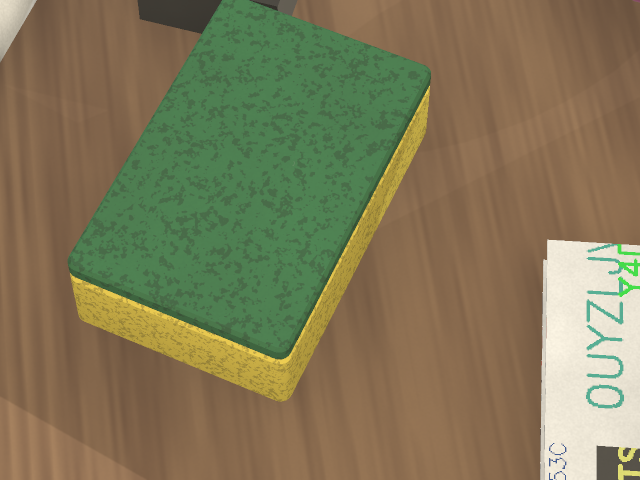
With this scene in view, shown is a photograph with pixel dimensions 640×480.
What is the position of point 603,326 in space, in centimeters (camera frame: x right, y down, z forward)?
(7.9, 2.4, 56.1)

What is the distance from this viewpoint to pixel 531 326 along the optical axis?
57.5 centimetres

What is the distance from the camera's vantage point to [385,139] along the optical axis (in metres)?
0.57

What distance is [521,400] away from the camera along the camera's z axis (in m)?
0.56

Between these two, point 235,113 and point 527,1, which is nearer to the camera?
point 235,113

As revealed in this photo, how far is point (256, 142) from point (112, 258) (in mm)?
54

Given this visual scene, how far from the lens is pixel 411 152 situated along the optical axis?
1.956 feet

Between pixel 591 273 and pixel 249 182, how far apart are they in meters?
0.10

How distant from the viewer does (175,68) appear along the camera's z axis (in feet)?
2.04

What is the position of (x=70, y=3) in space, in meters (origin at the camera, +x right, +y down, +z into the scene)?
(-0.079, -0.075, 0.633)

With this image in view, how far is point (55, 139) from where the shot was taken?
23.90 inches

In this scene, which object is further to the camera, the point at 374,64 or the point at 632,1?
the point at 632,1

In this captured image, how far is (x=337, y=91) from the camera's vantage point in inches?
22.70

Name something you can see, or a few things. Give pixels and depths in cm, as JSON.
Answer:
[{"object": "sponge", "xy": [251, 196], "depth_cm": 55.8}]

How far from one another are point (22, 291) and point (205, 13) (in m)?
0.11

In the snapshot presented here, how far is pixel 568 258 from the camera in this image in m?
0.57

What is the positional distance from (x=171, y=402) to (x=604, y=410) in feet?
0.40
